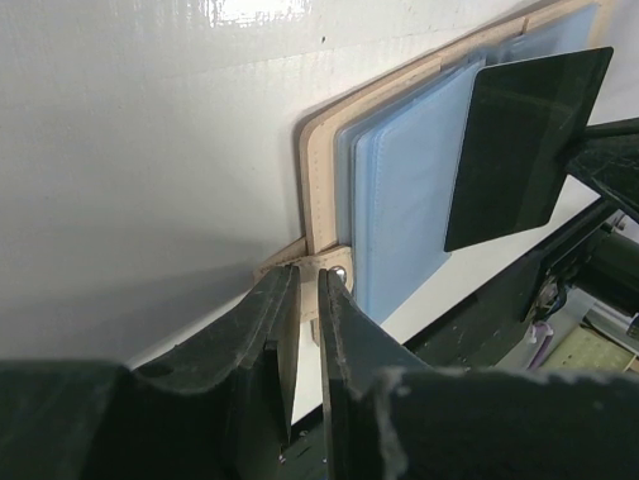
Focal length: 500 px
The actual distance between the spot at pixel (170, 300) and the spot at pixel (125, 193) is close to 4 centimeters.
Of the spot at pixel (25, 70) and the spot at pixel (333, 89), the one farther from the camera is the spot at pixel (333, 89).
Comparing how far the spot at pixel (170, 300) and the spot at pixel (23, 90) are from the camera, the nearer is the spot at pixel (23, 90).
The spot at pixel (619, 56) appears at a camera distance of 27 centimeters.
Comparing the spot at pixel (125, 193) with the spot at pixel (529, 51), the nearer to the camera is the spot at pixel (125, 193).
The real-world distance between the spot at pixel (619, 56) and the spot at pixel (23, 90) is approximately 30 centimeters.
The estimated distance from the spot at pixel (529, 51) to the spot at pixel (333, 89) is 9 centimeters.
